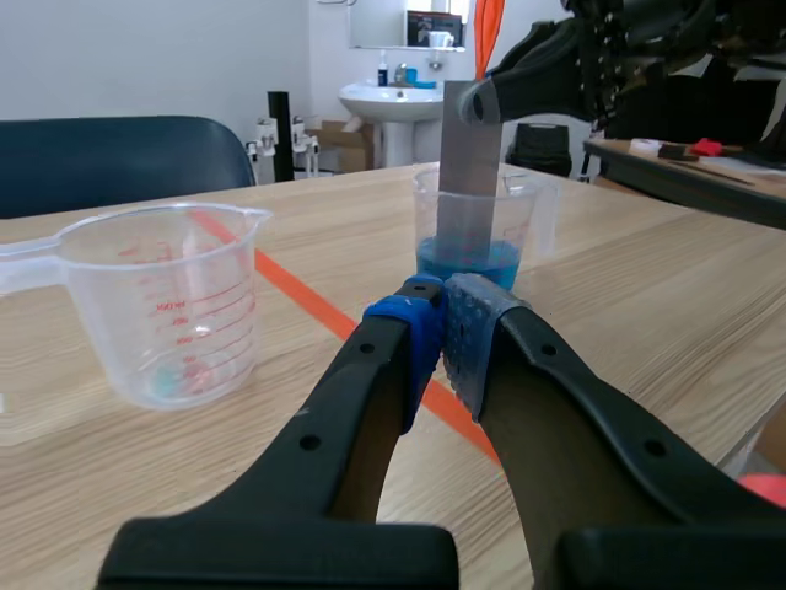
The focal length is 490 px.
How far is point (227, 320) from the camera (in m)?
0.229
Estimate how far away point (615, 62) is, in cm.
30.7
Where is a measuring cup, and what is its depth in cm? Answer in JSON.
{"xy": [160, 302], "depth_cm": 20.4}
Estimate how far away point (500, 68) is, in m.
0.335
